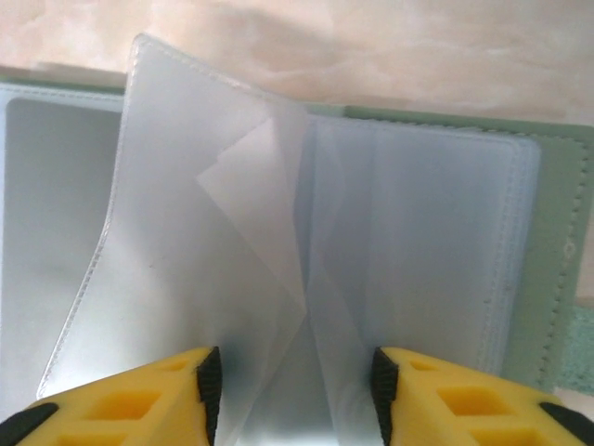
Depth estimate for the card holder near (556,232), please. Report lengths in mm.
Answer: 87 mm or so.
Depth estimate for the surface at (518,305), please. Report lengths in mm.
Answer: 86 mm or so.
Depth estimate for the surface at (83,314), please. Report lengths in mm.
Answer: 96 mm or so.
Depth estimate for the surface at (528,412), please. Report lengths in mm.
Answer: 60 mm or so.
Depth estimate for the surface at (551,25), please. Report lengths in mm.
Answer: 83 mm or so.
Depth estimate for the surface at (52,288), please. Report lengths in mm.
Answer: 96 mm or so.
